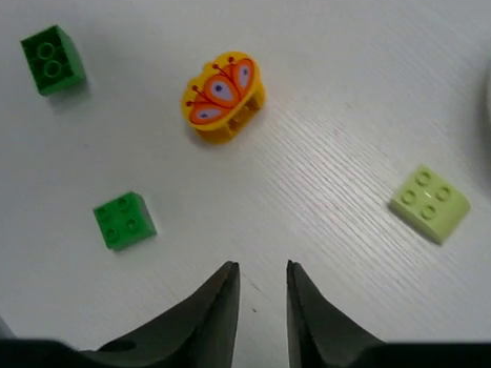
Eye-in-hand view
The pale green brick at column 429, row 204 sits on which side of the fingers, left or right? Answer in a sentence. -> To reach the pale green brick at column 429, row 204, the hand has to go right.
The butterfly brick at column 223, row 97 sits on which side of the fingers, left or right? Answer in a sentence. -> To reach the butterfly brick at column 223, row 97, the hand has to go left.
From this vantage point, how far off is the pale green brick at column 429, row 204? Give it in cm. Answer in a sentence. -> Judging by eye, the pale green brick at column 429, row 204 is 26.9 centimeters from the camera.
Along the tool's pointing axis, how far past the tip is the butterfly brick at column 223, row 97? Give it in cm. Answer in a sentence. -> Looking down the gripper's axis, the fingertips are behind the butterfly brick at column 223, row 97 by 16.4 centimeters.
